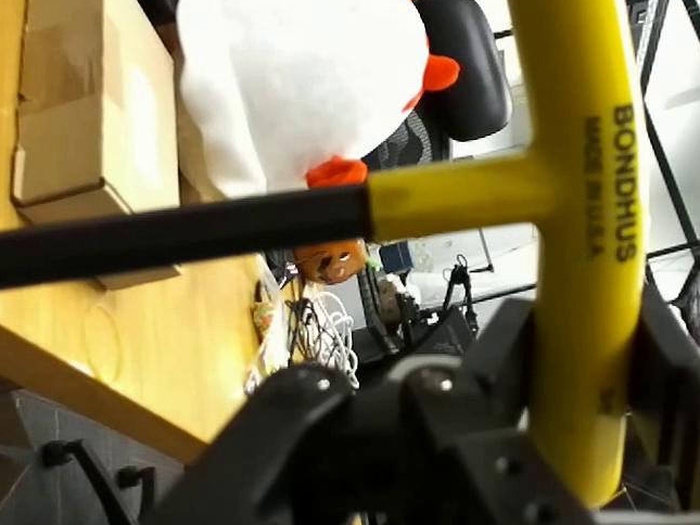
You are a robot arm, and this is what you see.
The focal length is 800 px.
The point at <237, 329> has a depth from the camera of 69.5 cm.
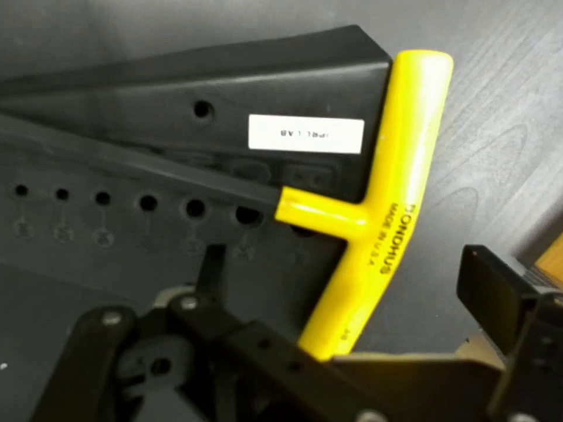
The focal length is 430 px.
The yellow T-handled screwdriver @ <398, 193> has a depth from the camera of 14.9 cm.
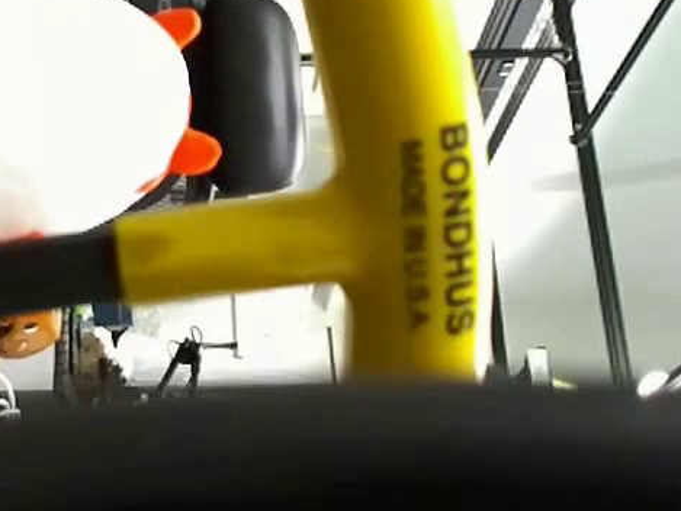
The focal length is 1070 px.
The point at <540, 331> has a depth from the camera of 593.7 cm.
